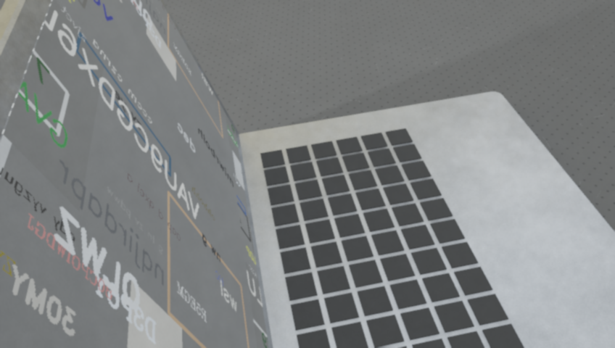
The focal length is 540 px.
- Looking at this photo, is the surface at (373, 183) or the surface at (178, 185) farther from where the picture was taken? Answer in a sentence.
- Comparing the surface at (178, 185) and the surface at (373, 183), the more distant object is the surface at (373, 183).
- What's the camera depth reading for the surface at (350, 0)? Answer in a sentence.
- The distance between the lens and the surface at (350, 0) is 59.8 cm.
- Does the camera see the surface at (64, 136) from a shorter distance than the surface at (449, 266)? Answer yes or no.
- yes
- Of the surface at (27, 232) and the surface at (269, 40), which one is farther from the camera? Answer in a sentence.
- When the surface at (269, 40) and the surface at (27, 232) are compared by camera distance, the farther is the surface at (269, 40).
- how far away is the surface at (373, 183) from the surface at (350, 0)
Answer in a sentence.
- The distance separating the surface at (350, 0) and the surface at (373, 183) is roughly 30.7 cm.
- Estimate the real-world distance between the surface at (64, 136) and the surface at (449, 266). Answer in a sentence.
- The distance from the surface at (64, 136) to the surface at (449, 266) is 22.8 cm.
